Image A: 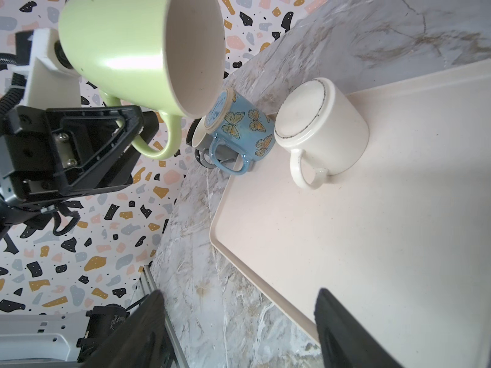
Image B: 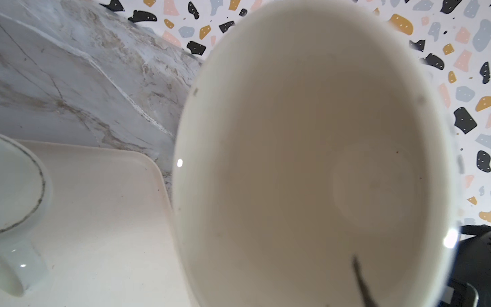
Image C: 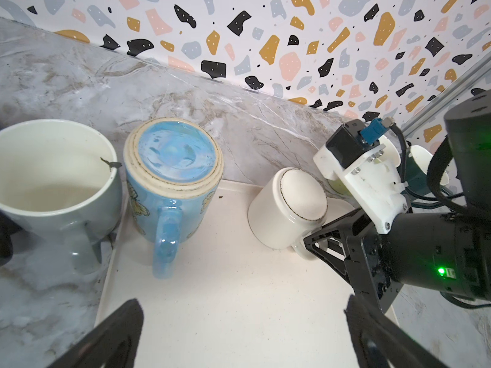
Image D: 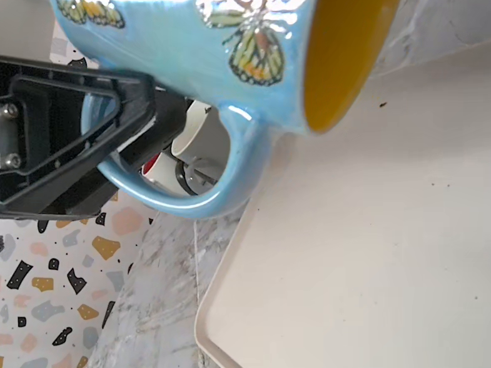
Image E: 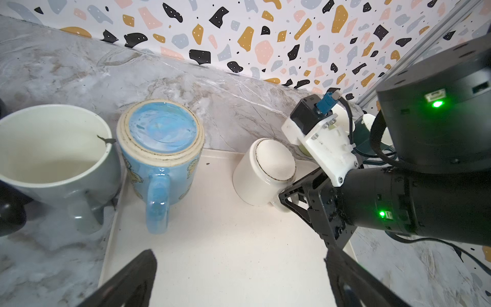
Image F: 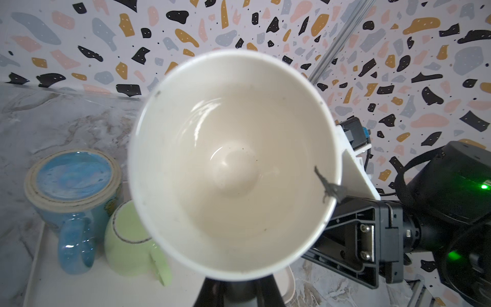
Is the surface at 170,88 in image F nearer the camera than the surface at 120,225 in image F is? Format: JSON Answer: {"value": true}
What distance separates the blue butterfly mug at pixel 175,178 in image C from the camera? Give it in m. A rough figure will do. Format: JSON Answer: {"value_m": 0.16}
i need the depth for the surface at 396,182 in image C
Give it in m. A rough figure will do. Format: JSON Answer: {"value_m": 0.20}
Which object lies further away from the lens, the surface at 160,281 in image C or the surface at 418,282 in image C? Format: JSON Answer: {"value": "surface at 160,281 in image C"}
